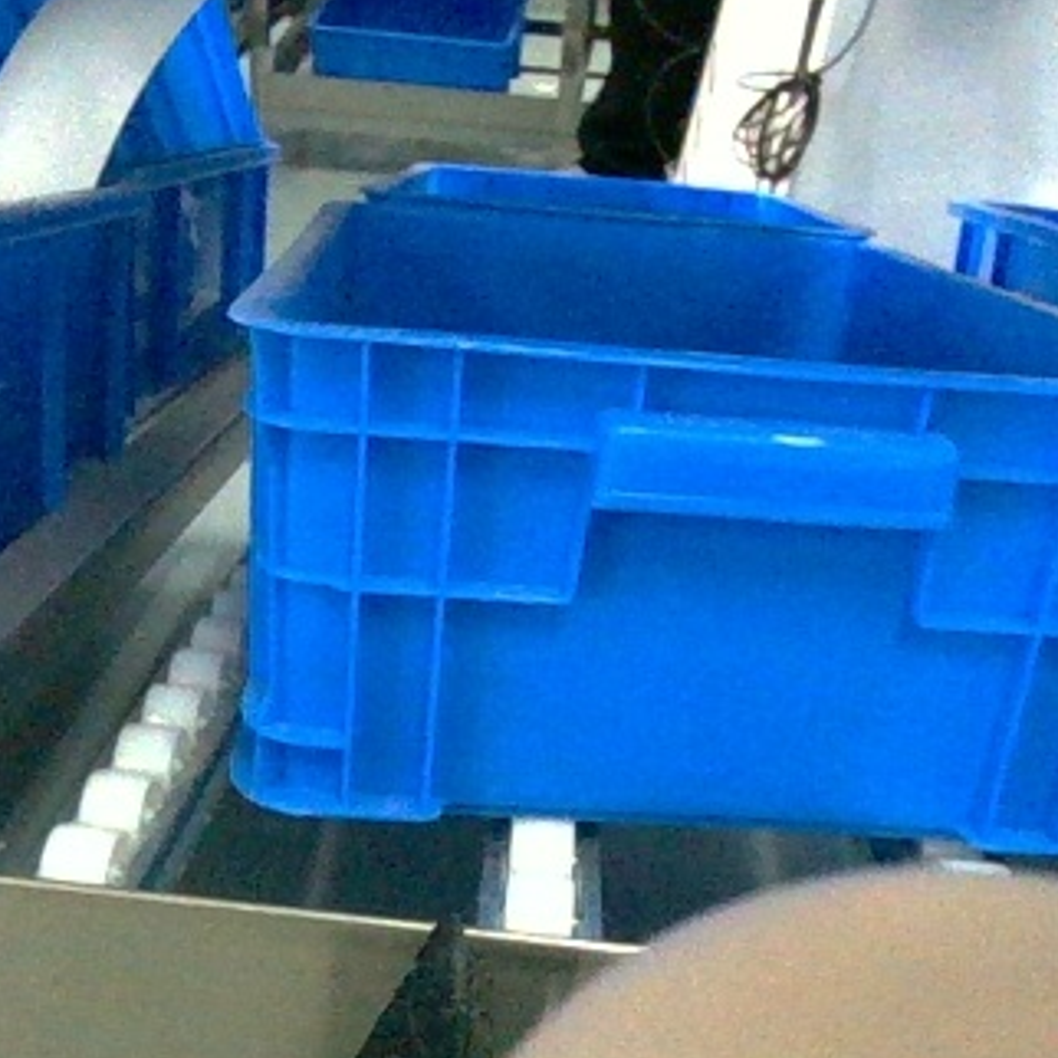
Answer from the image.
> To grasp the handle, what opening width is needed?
About 1.1 in.
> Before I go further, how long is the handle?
About 4.1 in.
